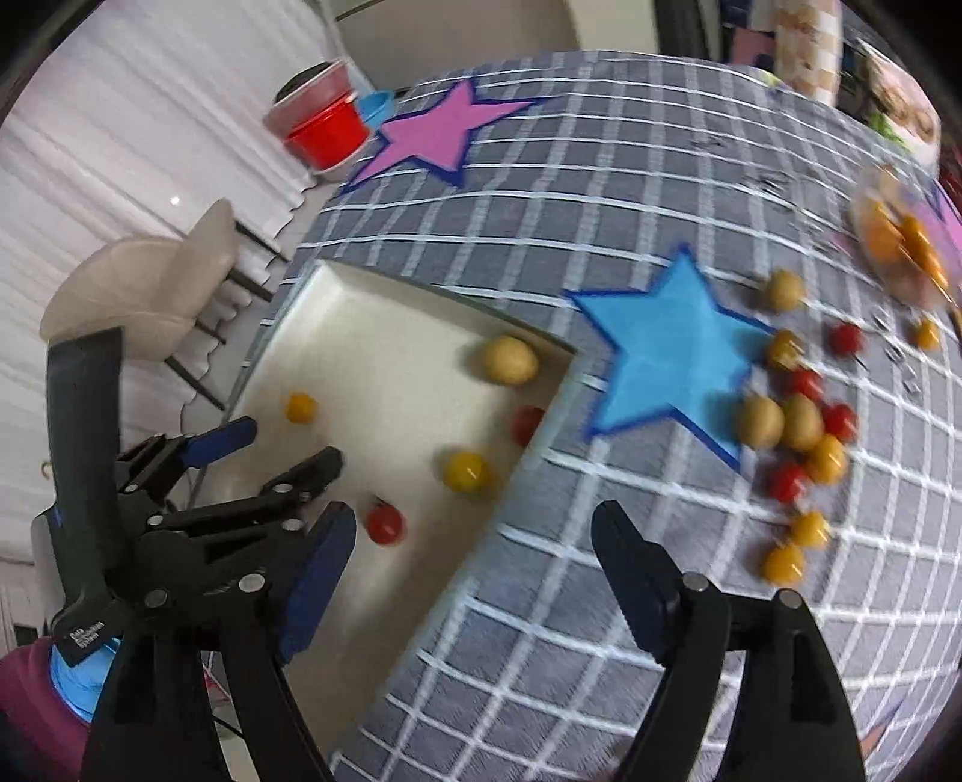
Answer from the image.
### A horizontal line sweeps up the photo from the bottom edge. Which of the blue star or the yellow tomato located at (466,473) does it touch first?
the yellow tomato

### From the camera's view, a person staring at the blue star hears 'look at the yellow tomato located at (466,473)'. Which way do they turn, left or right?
left

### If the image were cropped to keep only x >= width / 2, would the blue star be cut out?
no

